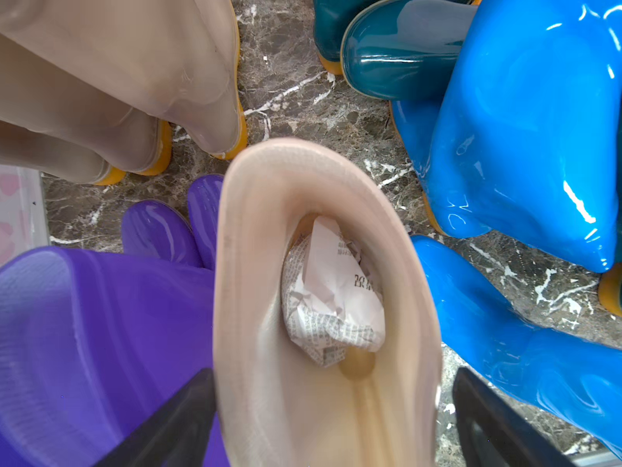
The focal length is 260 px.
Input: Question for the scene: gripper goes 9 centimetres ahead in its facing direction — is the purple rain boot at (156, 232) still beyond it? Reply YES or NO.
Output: YES
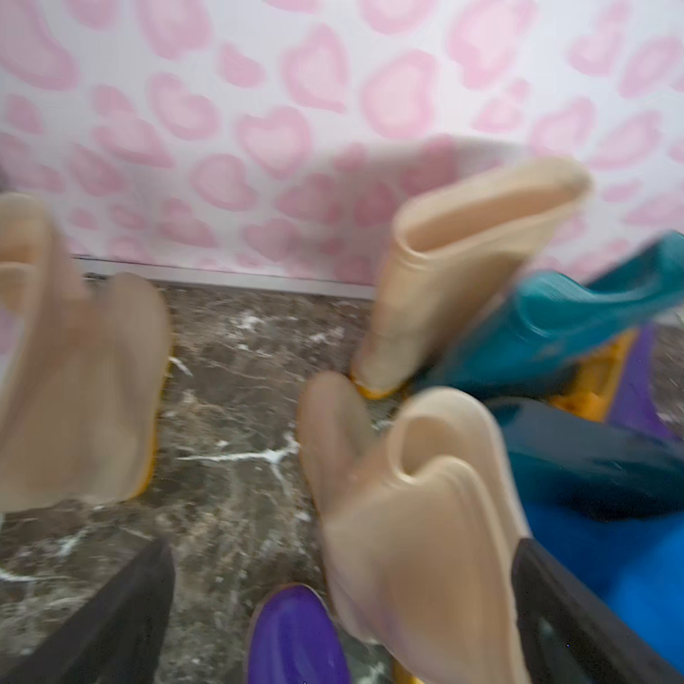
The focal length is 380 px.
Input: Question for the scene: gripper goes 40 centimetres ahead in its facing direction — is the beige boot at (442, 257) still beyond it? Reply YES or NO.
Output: NO
